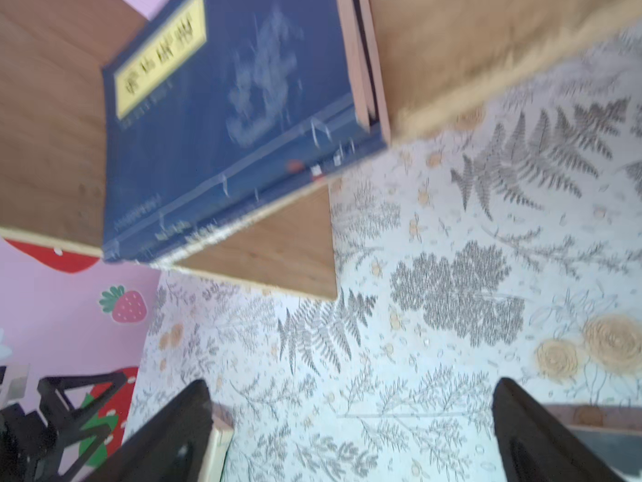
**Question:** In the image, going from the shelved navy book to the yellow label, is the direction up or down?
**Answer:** Up.

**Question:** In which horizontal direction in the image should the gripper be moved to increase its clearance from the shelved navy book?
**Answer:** Right.

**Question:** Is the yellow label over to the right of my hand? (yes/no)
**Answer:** No.

